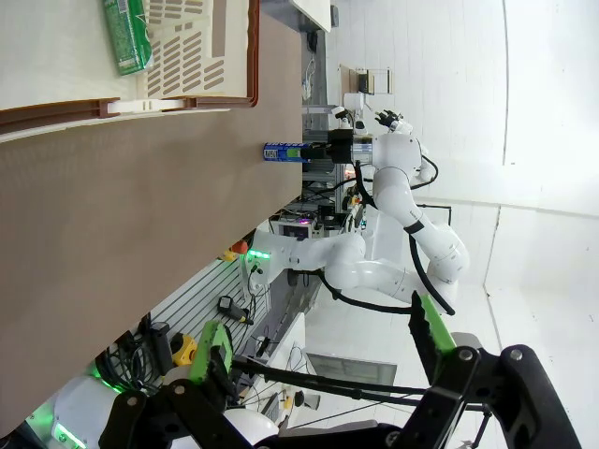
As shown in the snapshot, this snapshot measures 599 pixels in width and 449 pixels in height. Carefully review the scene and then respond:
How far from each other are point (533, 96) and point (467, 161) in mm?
1299

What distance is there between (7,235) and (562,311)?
5.34 meters

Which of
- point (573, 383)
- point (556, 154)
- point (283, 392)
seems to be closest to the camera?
point (283, 392)

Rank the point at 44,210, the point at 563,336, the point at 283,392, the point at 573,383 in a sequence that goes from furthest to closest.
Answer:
the point at 563,336 > the point at 573,383 > the point at 283,392 > the point at 44,210

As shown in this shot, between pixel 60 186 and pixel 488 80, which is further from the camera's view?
pixel 488 80

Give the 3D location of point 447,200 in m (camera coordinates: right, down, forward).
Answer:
(2.015, -0.408, 4.363)

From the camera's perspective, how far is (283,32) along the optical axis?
917 millimetres

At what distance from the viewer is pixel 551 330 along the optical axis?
3.37m

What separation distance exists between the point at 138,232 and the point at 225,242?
0.28 m

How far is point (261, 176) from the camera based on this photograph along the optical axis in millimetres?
919

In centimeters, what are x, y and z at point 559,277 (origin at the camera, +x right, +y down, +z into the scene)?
(393.6, 71.6, 409.6)

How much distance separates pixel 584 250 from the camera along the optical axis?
3.79 m

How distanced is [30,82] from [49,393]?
38.9 cm

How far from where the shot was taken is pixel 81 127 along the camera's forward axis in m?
0.36

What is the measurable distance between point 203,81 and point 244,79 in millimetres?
63

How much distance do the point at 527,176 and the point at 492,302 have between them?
1792mm

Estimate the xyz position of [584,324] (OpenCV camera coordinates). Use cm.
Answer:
(385.1, 127.4, 333.1)

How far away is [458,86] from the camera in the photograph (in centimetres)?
374.2

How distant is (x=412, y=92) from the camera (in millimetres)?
3973

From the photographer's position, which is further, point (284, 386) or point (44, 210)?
point (284, 386)

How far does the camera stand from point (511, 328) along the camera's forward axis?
355.3 cm

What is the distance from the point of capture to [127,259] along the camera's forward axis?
479 mm

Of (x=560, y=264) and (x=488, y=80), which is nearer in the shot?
(x=488, y=80)
